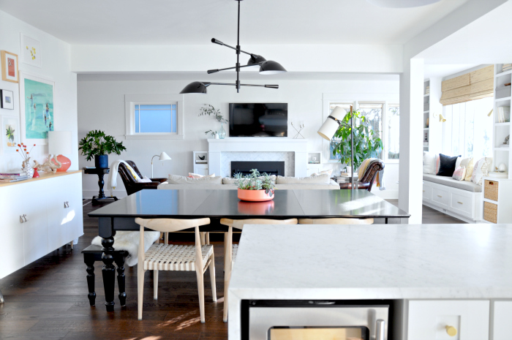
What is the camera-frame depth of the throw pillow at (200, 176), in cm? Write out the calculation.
Edge pixels: (188, 175), (215, 176)
Actual size across the view ≈ 37.3 cm
Size in the image = √((215 − 188)² + (176 − 175)²) = 27 px
Focal length ≈ 380 px
Depth = focal length × actual size ÷ size in the image = 380 × 37.3 ÷ 27 = 525.0 cm
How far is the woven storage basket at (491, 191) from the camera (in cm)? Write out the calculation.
Edge pixels: (491, 180), (491, 200)
Actual size across the view ≈ 26.7 cm
Size in the image = 200 − 180 = 20 px
Depth = focal length × actual size ÷ size in the image = 380 × 26.7 ÷ 20 = 507.3 cm
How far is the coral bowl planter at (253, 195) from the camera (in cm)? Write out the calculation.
Edge pixels: (237, 194), (274, 196)
Actual size across the view ≈ 27.9 cm
Size in the image = √((274 − 237)² + (196 − 194)²) = 37 px
Depth = focal length × actual size ÷ size in the image = 380 × 27.9 ÷ 37 = 286.5 cm
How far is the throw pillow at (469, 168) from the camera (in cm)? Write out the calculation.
Edge pixels: (471, 157), (466, 181)
Actual size across the view ≈ 38.0 cm
Size in the image = √((471 − 466)² + (181 − 157)²) = 25 px
Depth = focal length × actual size ÷ size in the image = 380 × 38.0 ÷ 25 = 577.6 cm
